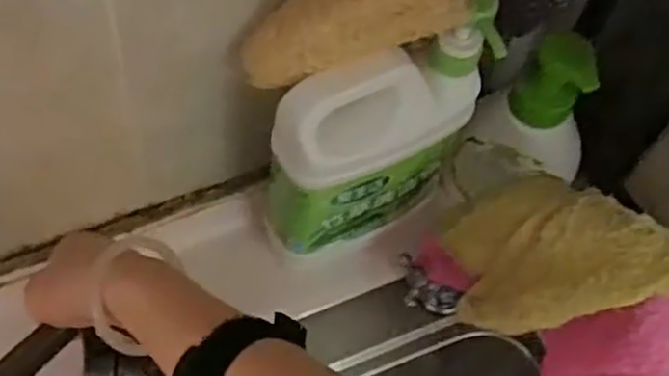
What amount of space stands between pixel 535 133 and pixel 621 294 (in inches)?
6.79

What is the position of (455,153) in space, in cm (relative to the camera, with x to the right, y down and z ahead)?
(10.0, -2.9, 64.6)

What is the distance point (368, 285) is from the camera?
2.118ft

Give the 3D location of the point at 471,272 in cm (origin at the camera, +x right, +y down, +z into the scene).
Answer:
(9.4, 5.8, 53.7)

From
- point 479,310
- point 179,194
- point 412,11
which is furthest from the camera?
point 179,194

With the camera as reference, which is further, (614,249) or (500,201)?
(500,201)

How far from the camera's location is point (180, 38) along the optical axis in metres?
0.463

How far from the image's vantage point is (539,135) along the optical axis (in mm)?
591

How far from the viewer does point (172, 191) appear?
0.601 meters

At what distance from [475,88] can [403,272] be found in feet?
0.593

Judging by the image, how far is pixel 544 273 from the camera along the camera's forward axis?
0.485 metres

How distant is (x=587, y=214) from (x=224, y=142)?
10.58 inches

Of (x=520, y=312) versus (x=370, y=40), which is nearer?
(x=370, y=40)

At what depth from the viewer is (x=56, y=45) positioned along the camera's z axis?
0.420 meters

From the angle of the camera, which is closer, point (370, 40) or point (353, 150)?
point (370, 40)

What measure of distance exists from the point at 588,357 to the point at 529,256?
81mm

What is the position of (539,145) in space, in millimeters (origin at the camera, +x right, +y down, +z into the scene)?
(154, -33, 594)

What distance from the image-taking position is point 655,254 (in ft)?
1.447

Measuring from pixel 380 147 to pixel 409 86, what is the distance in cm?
4.8

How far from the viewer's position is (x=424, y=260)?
0.628 meters

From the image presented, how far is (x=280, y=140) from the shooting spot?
49.6 centimetres

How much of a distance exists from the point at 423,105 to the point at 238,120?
5.69 inches

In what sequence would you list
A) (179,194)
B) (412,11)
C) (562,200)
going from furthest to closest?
(179,194) → (562,200) → (412,11)
